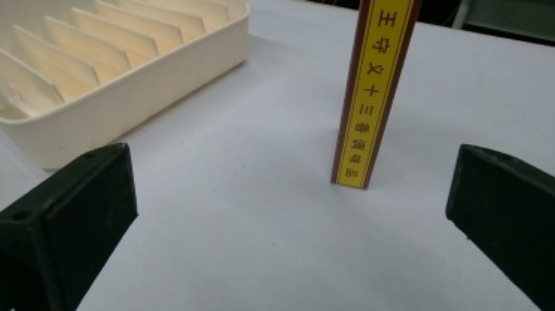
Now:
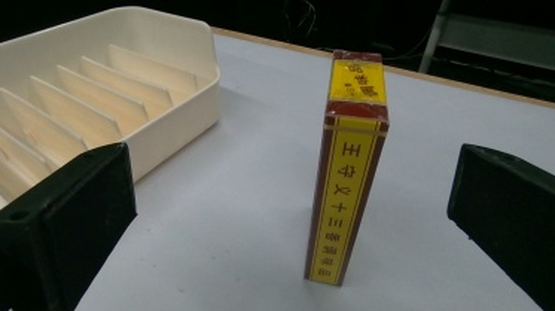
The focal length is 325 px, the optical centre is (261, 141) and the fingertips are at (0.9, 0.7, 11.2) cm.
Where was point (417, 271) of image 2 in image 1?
[441, 180]
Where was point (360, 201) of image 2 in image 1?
[392, 83]
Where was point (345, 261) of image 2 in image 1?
[373, 158]
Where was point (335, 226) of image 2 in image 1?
[366, 115]
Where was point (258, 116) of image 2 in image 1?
[285, 58]
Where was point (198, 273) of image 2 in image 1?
[230, 177]
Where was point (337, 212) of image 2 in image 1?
[368, 96]
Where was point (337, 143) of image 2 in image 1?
[373, 12]
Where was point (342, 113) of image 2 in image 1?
out of view
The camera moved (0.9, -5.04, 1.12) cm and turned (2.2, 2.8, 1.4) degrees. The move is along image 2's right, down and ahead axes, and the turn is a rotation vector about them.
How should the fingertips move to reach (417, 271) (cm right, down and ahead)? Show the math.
Same point in image 1: (441, 180)
Lens distortion: small
Without the rotation = (441, 180) rotated by (-2.2, -2.8, -1.4) degrees = (423, 187)
Parallax in y = 187 - 271 = -84 px
Pixels from centre = 187 - 141 = 46 px
Depth = (focal length * move down - pixels from centre * move ahead) / parallax = (325 * (-5.04) - 46 * 1.12) / (-84) = (-1638 - 51.52) / (-84) = -1689.52 / (-84) = 20.1 cm
Right of the camera ~ 9.8 cm
Down from the camera ~ 8.2 cm
Offset = (right, down, depth) - fingertips = (9.8, 8.2, 20.1) - (0.9, 0.7, 11.2) = (8.9, 7.5, 8.9) cm
Between the fingers? no
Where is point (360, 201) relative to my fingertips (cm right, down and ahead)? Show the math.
Same point in image 1: (392, 83)
Lens distortion: small
Without the rotation = (392, 83) rotated by (-2.2, -2.8, -1.4) degrees = (372, 94)
Parallax in y = 94 - 201 = -107 px
Pixels from centre = 94 - 141 = -47 px
Depth = (focal length * move down - pixels from centre * move ahead) / parallax = (325 * (-5.04) - (-47) * 1.12) / (-107) = (-1638 - (-52.64)) / (-107) = -1585.36 / (-107) = 14.8 cm
Right of the camera = (x - centre x) * depth / focal length = (360 - 261) * 14.8 / 325 = 4.5 cm
Down from the camera = (y - centre y) * depth / focal length = (201 - 141) * 14.8 / 325 = 2.7 cm
Offset = (right, down, depth) - fingertips = (4.5, 2.7, 14.8) - (0.9, 0.7, 11.2) = (3.6, 2.0, 3.6) cm
Between the fingers? no
